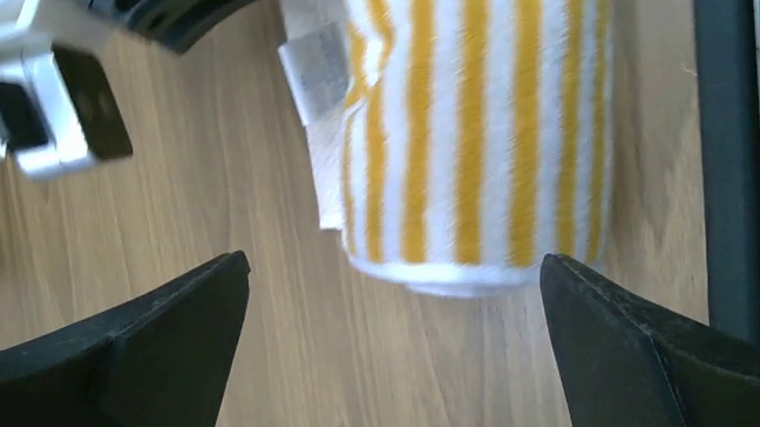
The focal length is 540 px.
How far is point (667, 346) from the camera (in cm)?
8.2
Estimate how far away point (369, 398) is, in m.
0.275
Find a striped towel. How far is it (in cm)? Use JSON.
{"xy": [476, 175], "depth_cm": 17.3}
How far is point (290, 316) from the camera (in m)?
0.288
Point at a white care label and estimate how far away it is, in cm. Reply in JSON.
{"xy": [315, 58], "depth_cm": 25.1}
